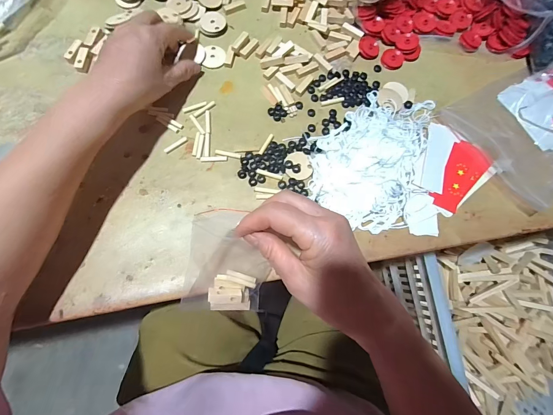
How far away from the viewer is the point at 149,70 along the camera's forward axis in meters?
0.291

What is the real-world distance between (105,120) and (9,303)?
173mm

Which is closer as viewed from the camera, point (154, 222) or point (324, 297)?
point (324, 297)

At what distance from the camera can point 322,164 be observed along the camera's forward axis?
1.125 feet

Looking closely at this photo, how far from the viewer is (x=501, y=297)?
2.079 ft

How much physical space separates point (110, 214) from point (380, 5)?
0.433 metres

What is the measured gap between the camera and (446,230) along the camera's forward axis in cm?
33.5

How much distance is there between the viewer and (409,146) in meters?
0.342

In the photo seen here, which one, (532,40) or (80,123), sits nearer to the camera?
(80,123)

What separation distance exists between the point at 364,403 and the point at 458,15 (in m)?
0.537

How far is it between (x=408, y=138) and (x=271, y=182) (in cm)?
16.7

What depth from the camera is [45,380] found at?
90.8 centimetres

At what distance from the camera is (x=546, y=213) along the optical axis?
0.344 m

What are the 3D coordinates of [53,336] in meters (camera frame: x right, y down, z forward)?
(-0.675, 0.386, 0.920)

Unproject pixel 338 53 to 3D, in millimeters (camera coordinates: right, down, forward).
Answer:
(81, -204, 383)

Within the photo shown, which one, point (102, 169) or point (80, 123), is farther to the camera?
point (102, 169)

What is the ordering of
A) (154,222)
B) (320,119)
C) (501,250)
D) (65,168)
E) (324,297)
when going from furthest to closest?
(501,250) > (320,119) > (154,222) > (65,168) > (324,297)

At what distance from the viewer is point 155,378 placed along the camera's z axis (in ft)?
1.272

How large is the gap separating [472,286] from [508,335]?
0.344 feet

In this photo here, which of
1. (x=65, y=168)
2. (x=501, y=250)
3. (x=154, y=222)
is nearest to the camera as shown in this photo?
(x=65, y=168)

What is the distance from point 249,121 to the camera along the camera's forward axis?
0.361 metres

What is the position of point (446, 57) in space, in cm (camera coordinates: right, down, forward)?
(23.1, -20.4, 39.7)

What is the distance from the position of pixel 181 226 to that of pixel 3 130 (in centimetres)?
24.2
